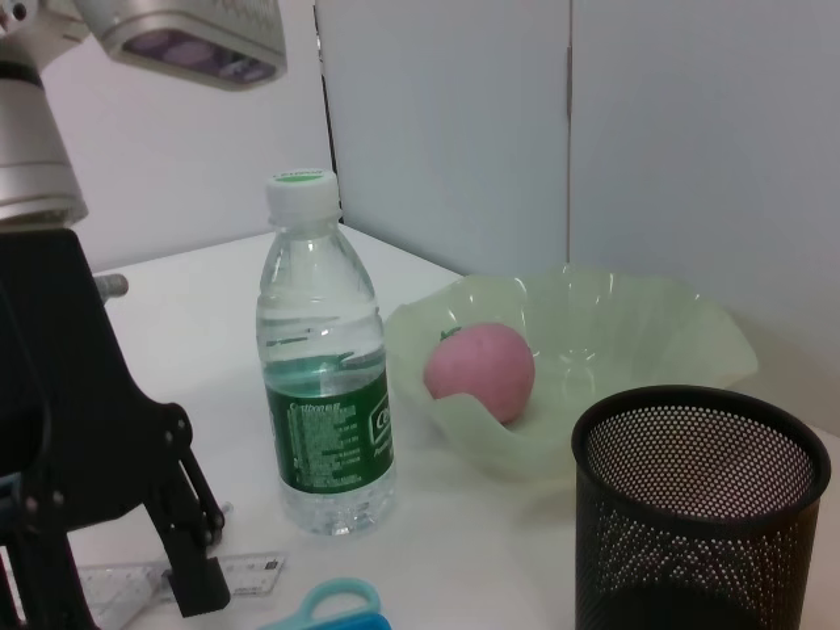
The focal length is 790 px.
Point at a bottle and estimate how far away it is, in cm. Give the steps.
Location: (319, 322)
Endpoints: (306, 169), (337, 534)
Size in pixels = √((337 − 306)² + (534 − 169)²) = 366 px
Real size ≈ 17.8 cm
Depth = focal length × real size / size in pixels = 790 × 17.8 / 366 = 38.4 cm
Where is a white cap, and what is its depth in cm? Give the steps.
Location: (302, 196)
Endpoints: (267, 202), (337, 191)
Size in pixels = √((337 − 267)² + (202 − 191)²) = 71 px
Real size ≈ 3.1 cm
Depth = focal length × real size / size in pixels = 790 × 3.1 / 71 = 34.5 cm
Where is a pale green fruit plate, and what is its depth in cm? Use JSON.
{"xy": [605, 334], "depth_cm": 53.9}
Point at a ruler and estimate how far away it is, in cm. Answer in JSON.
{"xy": [118, 589], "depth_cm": 37.0}
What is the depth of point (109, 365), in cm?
27.0
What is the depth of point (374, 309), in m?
0.377
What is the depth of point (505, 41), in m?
0.596
